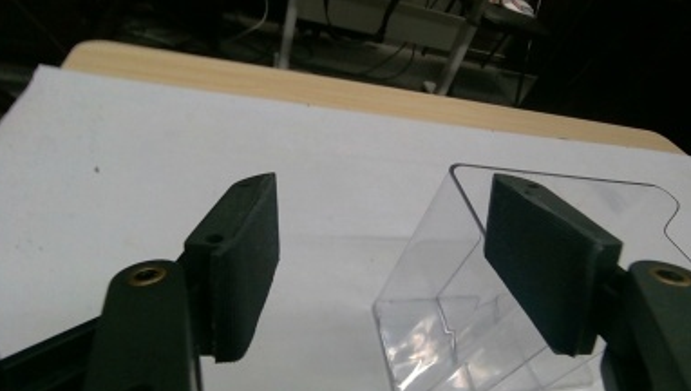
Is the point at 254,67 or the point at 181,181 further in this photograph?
the point at 254,67

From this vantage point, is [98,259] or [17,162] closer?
[98,259]

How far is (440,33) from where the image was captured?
1664mm

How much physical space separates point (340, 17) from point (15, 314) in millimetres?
1542

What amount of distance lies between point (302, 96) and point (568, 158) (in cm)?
29.2

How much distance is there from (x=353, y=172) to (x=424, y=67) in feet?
6.209

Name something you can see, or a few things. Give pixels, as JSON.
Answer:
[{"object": "organiser", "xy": [445, 343]}]

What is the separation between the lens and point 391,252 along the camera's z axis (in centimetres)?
25.5

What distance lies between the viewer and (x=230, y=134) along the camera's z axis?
300mm

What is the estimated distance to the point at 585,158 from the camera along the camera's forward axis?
0.427 metres

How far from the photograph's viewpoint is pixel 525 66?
7.109ft

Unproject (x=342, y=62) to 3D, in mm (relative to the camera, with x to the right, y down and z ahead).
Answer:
(-11, -628, 1864)

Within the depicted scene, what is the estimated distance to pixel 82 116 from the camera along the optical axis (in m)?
0.273

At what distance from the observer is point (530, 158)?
1.290 ft

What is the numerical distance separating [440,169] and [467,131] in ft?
0.286

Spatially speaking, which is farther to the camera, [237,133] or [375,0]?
[375,0]

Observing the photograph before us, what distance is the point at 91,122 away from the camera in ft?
0.890

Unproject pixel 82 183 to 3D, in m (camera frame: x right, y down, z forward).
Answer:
(-0.154, -0.007, 0.233)
